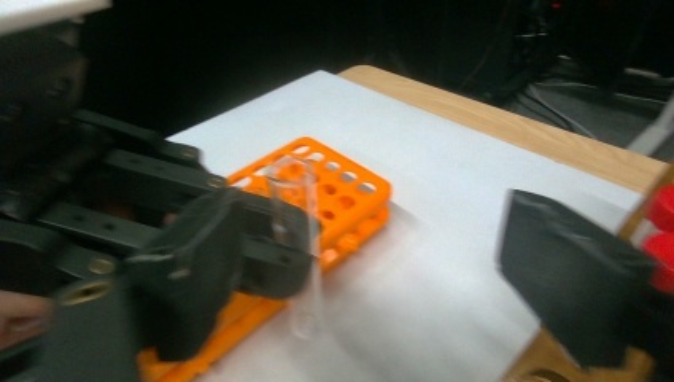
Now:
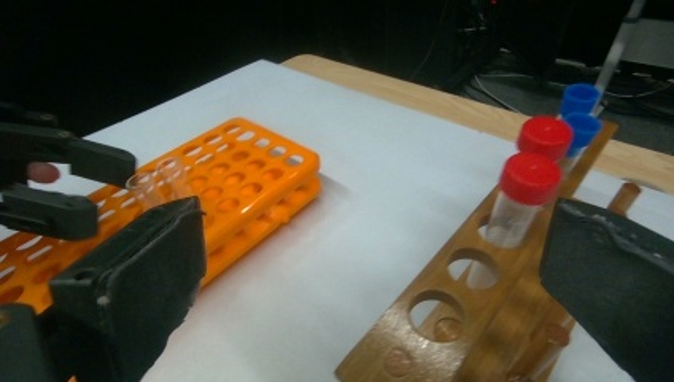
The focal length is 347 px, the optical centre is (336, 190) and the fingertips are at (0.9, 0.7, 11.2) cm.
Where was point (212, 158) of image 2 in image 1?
[281, 179]
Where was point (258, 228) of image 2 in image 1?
[326, 256]
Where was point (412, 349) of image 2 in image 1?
out of view
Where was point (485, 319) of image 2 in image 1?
out of view
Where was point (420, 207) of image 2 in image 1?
[494, 245]
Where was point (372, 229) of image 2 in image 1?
[443, 265]
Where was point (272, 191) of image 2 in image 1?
[345, 221]
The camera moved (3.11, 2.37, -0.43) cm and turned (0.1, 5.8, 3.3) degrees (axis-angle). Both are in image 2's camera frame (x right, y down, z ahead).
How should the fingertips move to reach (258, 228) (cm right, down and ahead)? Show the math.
In image 1: (326, 256)
Lens distortion: small
Corrected for the turn = (326, 256) rotated by (-0.1, -5.8, -3.3) degrees = (295, 259)
Parallax in x = 295 - 258 = 37 px
Pixels from centre = 295 - 336 = -41 px
Depth = (focal length * move right - pixels from centre * move ahead) / parallax = (347 * 3.11 - (-41) * (-0.43)) / 37 = (1079.17 - 17.63) / 37 = 1061.54 / 37 = 28.7 cm
Right of the camera = (x - centre x) * depth / focal length = (258 - 336) * 28.7 / 347 = -6.5 cm
Down from the camera = (y - centre y) * depth / focal length = (228 - 190) * 28.7 / 347 = 3.1 cm
From the fingertips = (right, down, depth) - fingertips = (-6.5, 3.1, 28.7) - (0.9, 0.7, 11.2) = (-7.4, 2.4, 17.5) cm
Would closing now pinch that exact spot? no
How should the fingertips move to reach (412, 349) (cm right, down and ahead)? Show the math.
In image 1: out of view, so can't triangulate
Depth ≈ 13.3 cm
Right of the camera = (x - centre x) * depth / focal length = (412 - 336) * 13.3 / 347 = 2.9 cm
Down from the camera = (y - centre y) * depth / focal length = (349 - 190) * 13.3 / 347 = 6.1 cm
From the fingertips = (right, down, depth) - fingertips = (2.9, 6.1, 13.3) - (0.9, 0.7, 11.2) = (2.0, 5.4, 2.1) cm
Would closing now pinch that exact spot? no
